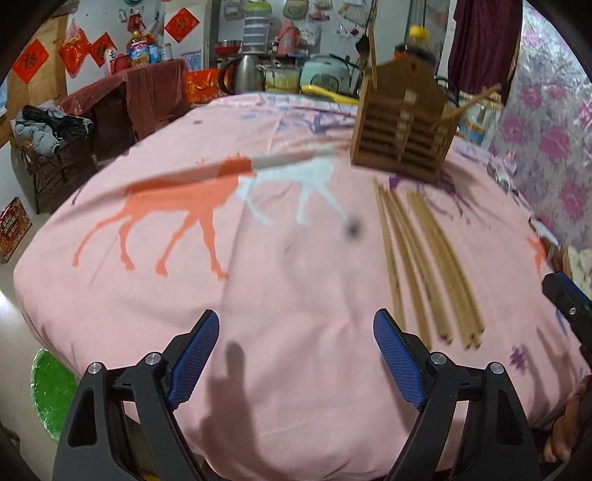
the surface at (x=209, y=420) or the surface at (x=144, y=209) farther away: the surface at (x=144, y=209)
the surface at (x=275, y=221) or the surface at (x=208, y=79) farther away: the surface at (x=208, y=79)
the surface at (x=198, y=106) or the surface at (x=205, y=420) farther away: the surface at (x=198, y=106)
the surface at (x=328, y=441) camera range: 91 mm
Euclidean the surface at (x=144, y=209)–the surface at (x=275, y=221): 144 mm
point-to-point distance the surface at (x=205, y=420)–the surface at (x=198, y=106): 2161 mm
